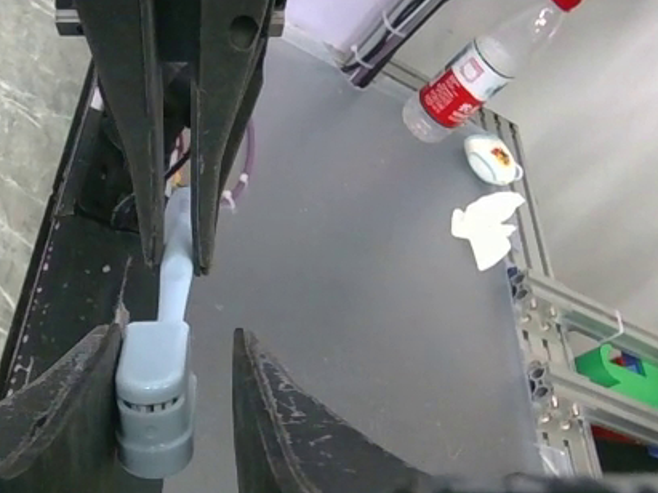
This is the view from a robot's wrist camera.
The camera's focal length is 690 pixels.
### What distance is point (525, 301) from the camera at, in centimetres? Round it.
82 centimetres

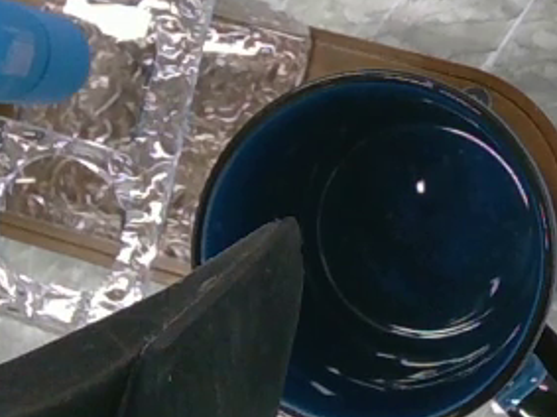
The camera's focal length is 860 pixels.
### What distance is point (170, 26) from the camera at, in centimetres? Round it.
23 centimetres

